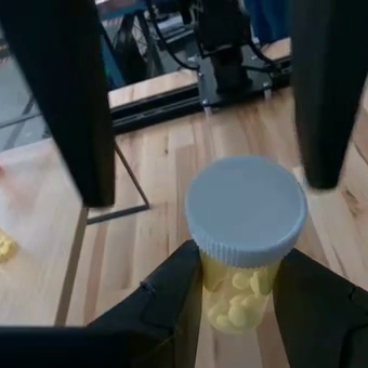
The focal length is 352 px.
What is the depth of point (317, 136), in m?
0.081
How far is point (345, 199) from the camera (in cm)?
41.4
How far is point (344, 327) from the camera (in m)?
0.062
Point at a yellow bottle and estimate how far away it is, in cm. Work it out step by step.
Position in the image: (243, 243)
Endpoints: (200, 252), (300, 232)
Apparent span = √((300 − 200)² + (252 − 232)²) = 102 px
Actual span ≈ 2.2 cm
Distance = focal length × actual span ÷ apparent span = 352 × 2.2 ÷ 102 = 7.6 cm
